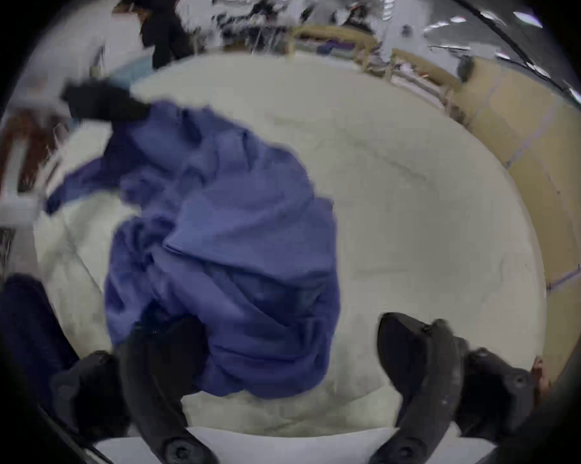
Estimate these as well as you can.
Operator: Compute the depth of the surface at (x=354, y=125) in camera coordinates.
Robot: 11.4 inches
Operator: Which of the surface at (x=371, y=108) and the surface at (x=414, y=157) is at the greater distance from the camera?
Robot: the surface at (x=371, y=108)
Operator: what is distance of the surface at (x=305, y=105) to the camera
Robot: 12.0 inches
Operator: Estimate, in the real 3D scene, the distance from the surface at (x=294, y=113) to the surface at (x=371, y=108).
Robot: 8.0 inches
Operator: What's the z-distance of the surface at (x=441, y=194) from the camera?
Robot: 9.6 inches
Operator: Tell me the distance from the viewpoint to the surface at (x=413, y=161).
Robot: 10.5 inches
